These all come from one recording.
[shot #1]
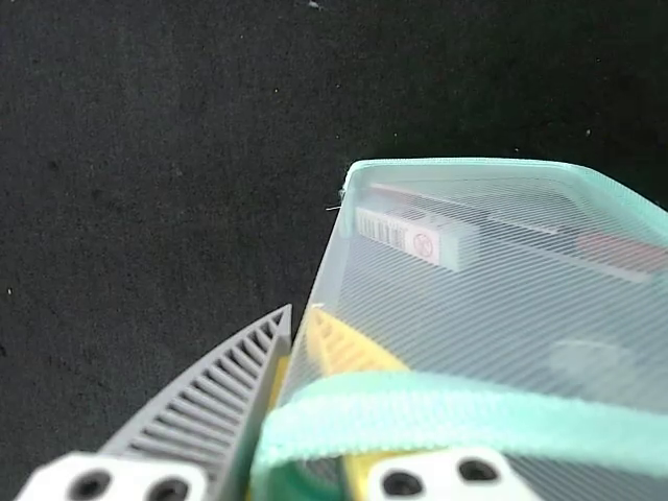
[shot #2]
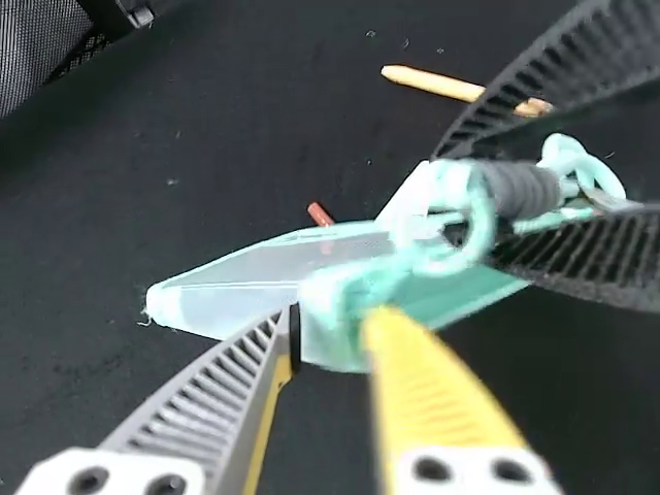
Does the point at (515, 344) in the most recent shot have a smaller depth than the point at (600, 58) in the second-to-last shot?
no
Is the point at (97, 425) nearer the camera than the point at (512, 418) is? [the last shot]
no
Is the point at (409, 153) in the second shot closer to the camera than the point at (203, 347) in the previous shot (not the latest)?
no
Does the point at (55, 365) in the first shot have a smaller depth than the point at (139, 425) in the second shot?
no
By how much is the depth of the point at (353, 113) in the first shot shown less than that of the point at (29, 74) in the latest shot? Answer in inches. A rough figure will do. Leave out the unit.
11
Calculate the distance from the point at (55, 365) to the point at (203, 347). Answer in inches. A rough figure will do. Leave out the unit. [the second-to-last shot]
3
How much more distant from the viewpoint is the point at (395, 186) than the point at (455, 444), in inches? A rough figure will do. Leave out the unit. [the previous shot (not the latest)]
6
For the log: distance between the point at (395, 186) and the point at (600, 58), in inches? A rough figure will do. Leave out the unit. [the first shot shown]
4
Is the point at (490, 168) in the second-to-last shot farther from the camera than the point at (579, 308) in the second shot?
no
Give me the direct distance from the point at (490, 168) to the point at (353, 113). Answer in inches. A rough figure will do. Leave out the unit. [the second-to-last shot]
3
